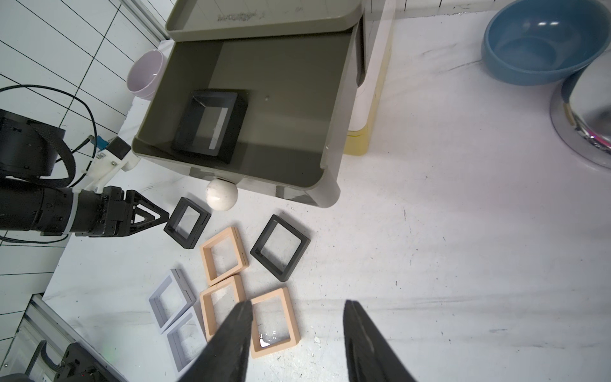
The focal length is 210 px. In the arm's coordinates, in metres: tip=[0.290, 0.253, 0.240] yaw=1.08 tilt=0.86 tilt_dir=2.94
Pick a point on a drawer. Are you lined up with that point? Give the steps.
Drawer: at (280, 99)
Where the gripper would land, going straight down: (348, 288)
Offset right in the image ≈ -0.043 m
Offset up in the image ≈ 0.176 m
Image right, in the arm's axes = (cos(yaw), sin(yaw)) = (cos(1.08), sin(1.08)) = (0.471, 0.882)
Image up, in the arm's axes = (-sin(yaw), cos(yaw)) = (-0.882, 0.471)
Move = offset right * image right + offset up * image up = -0.043 * (0.471, 0.882) + 0.176 * (-0.882, 0.471) = (-0.175, 0.045) m
Target = tip + move = (0.290, 0.253) + (-0.175, 0.045) = (0.115, 0.298) m
Length of the move = sqrt((-0.175)^2 + 0.045^2) = 0.181 m
Lined up (within 0.02 m)? 0.181 >= 0.02, so no
